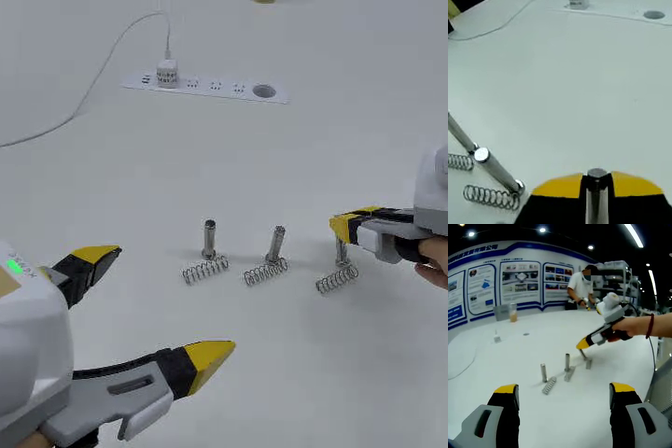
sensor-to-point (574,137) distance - 207 mm
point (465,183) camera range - 199 mm
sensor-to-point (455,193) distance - 192 mm
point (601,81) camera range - 253 mm
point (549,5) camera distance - 501 mm
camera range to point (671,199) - 140 mm
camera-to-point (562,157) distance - 196 mm
